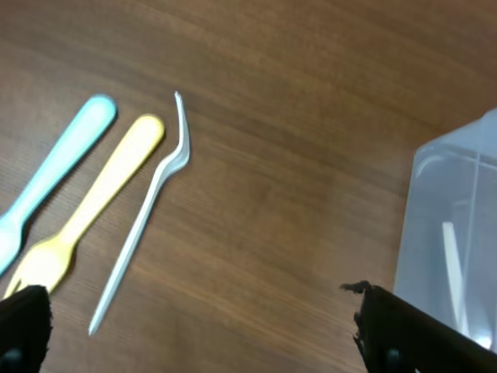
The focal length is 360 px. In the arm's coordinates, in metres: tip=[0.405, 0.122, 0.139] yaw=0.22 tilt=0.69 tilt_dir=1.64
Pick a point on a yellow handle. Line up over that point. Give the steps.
Yellow handle: pixel (144, 133)
Where the gripper would land: (176, 274)
Gap right in the picture ~ -0.026 m
Gap up in the picture ~ 0.096 m
Picture right, in the arm's axes = (cos(yaw), sin(yaw)) = (cos(0.22), sin(0.22)) = (0.976, 0.218)
Picture up, in the arm's axes = (-sin(yaw), cos(yaw)) = (-0.218, 0.976)
Move = gap right * picture right + gap up * picture up = -0.026 * (0.976, 0.218) + 0.096 * (-0.218, 0.976) = (-0.046, 0.088) m
Goal = tip + move = (0.405, 0.122) + (-0.046, 0.088) = (0.359, 0.210) m
Length of the move = sqrt((-0.046)**2 + 0.088**2) = 0.099 m
Already lined up (within 0.02 m)? 0.099 >= 0.02, so no
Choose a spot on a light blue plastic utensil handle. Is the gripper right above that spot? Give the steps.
Light blue plastic utensil handle: pixel (93, 119)
Where the gripper would land: (176, 274)
Gap right in the picture ~ -0.061 m
Gap up in the picture ~ 0.104 m
Picture right, in the arm's axes = (cos(yaw), sin(yaw)) = (cos(0.22), sin(0.22)) = (0.976, 0.218)
Picture up, in the arm's axes = (-sin(yaw), cos(yaw)) = (-0.218, 0.976)
Move = gap right * picture right + gap up * picture up = -0.061 * (0.976, 0.218) + 0.104 * (-0.218, 0.976) = (-0.082, 0.088) m
Goal = tip + move = (0.405, 0.122) + (-0.082, 0.088) = (0.323, 0.210) m
Length of the move = sqrt((-0.082)**2 + 0.088**2) = 0.120 m
Lined up (within 0.02 m)? 0.120 >= 0.02, so no
